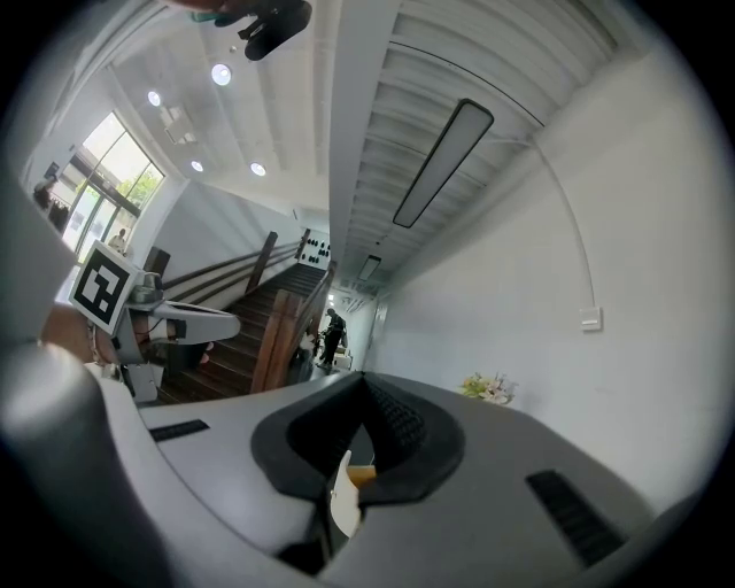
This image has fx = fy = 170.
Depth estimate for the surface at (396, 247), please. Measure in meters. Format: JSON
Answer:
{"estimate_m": 2.81}
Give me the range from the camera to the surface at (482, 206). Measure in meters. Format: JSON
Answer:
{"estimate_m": 1.29}
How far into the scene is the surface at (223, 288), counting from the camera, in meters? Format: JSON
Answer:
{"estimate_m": 2.14}
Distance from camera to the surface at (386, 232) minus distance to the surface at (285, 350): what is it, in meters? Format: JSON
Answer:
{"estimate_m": 1.45}
